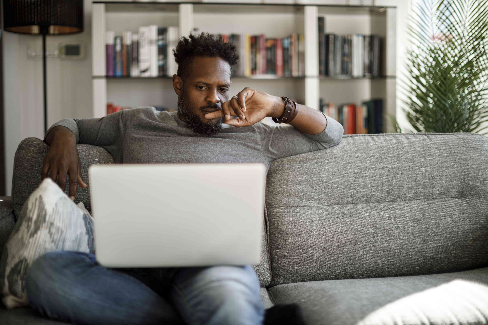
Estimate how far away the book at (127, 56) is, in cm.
273.4
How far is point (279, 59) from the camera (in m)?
2.838
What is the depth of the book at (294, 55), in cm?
284.6
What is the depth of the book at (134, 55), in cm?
274.0
